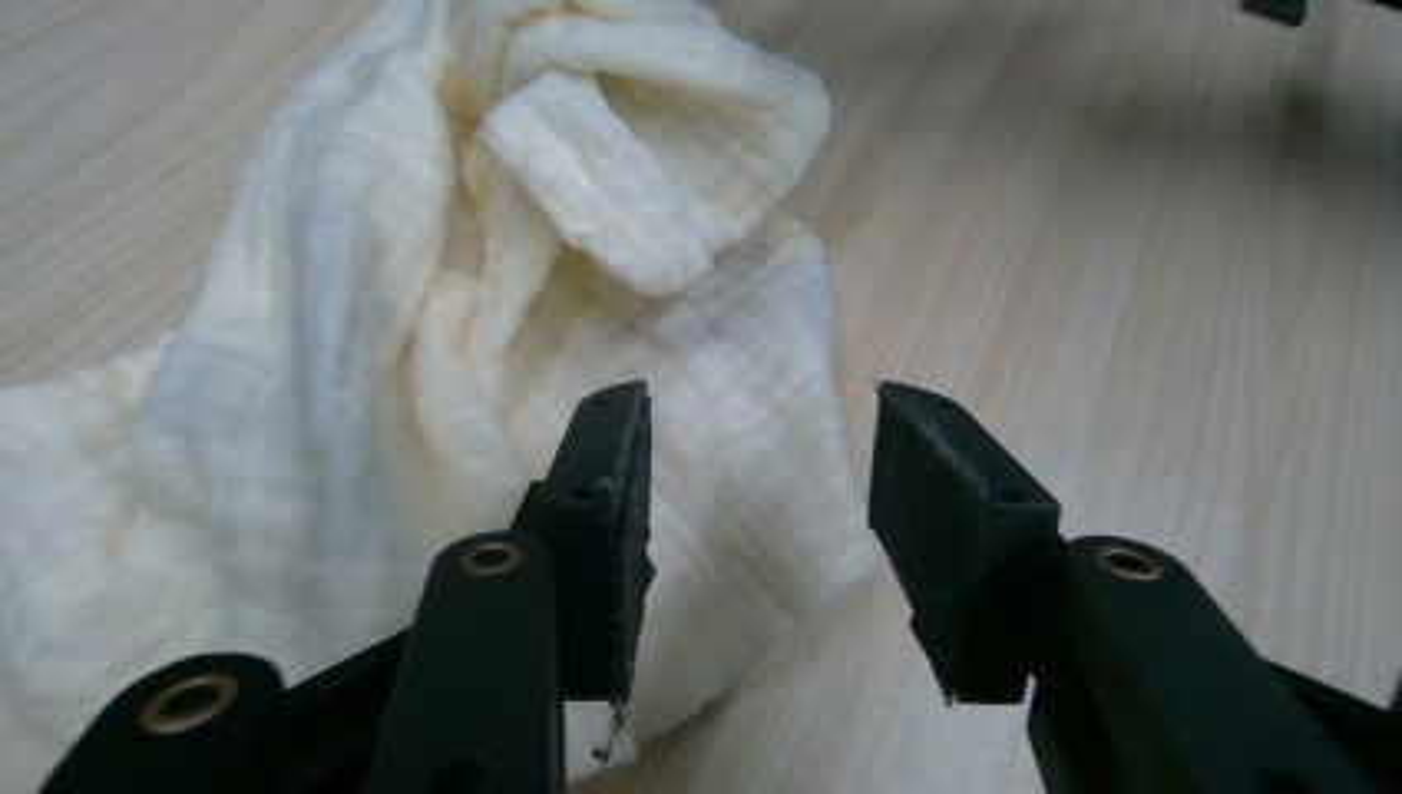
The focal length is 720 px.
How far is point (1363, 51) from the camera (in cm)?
25.9
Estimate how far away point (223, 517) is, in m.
0.127
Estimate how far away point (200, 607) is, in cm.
12.7
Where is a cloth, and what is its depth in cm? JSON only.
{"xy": [507, 243], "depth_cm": 15.8}
